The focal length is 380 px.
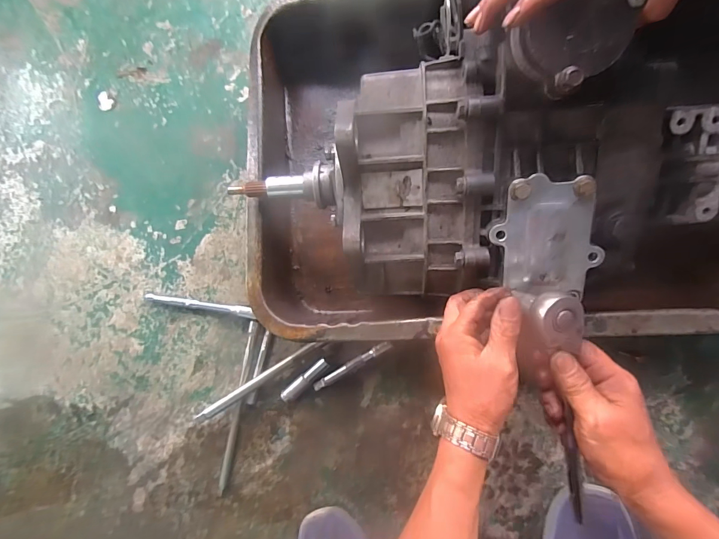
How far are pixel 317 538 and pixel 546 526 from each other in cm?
28.4

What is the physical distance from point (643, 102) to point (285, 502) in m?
0.62

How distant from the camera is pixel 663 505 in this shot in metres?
0.28

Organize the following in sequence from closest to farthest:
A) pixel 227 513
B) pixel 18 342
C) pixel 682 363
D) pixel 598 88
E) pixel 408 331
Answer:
1. pixel 598 88
2. pixel 408 331
3. pixel 682 363
4. pixel 227 513
5. pixel 18 342

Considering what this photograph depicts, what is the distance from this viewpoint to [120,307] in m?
0.60

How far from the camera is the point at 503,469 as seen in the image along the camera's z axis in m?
0.50

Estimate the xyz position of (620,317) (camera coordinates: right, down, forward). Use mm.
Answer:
(268, 49, 392)

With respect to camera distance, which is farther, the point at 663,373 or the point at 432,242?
the point at 663,373

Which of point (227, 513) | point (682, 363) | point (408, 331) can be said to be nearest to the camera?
point (408, 331)

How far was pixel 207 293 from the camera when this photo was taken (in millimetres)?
579

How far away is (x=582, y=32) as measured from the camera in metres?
0.28

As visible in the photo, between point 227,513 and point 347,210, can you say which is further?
point 227,513

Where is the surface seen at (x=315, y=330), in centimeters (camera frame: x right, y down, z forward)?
(-5.1, 7.1, 44.3)

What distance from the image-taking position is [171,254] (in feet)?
1.95

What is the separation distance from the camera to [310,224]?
56.0 centimetres

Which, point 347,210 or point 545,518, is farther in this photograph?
point 545,518

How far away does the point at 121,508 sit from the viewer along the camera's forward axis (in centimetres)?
62.1

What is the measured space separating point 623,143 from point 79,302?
75.0 centimetres

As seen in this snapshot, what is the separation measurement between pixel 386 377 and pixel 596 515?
0.28 meters

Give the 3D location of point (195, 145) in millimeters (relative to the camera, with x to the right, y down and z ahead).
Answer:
(-257, -195, 600)

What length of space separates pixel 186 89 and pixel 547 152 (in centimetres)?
55.0

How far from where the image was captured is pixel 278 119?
1.834 ft

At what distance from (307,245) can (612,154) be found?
0.38 metres
